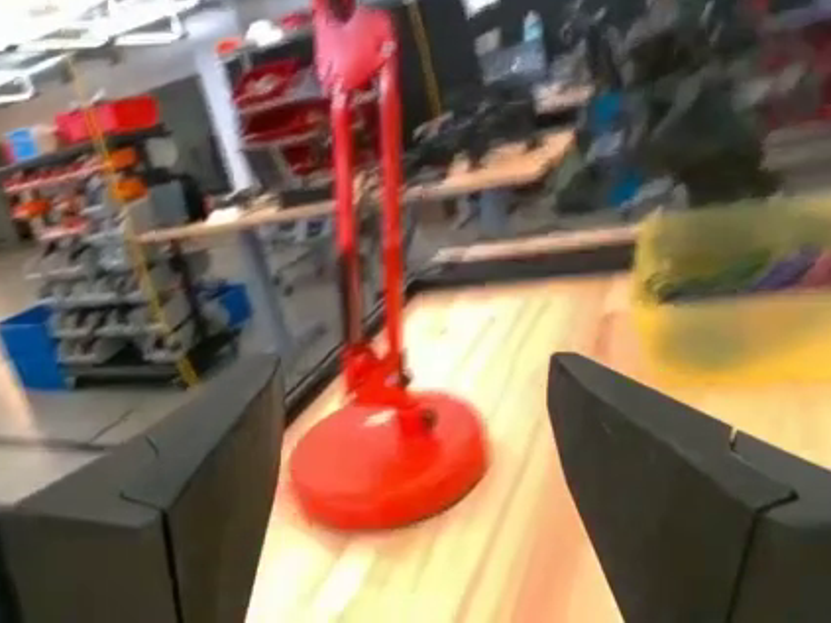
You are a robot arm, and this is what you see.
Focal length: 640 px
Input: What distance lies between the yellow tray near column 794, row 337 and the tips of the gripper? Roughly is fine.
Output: 432 millimetres
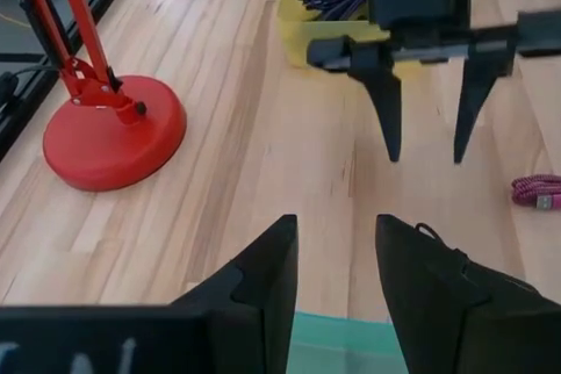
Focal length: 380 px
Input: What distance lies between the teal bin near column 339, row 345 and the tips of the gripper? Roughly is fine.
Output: 203 millimetres
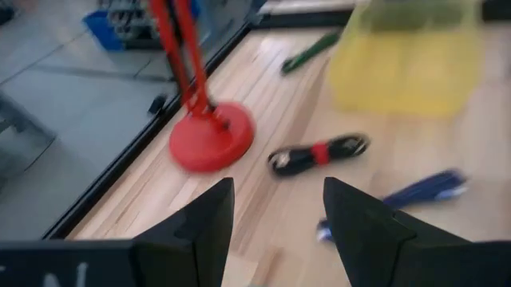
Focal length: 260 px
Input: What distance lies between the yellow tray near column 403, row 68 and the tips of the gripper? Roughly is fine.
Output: 445 millimetres
